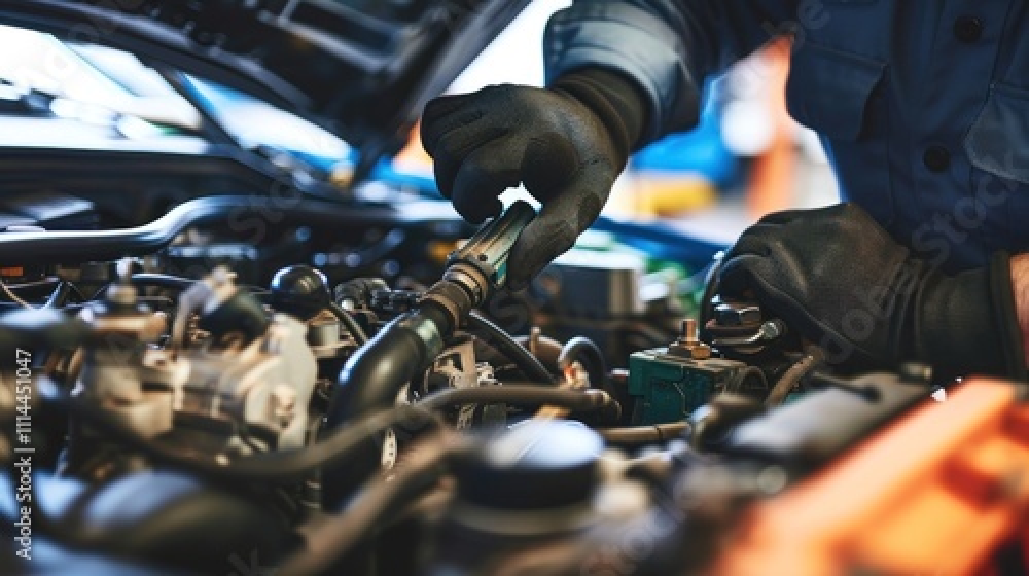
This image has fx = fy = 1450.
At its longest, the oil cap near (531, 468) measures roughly 2.7 inches.
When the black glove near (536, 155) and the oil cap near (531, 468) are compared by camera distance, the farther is the black glove.
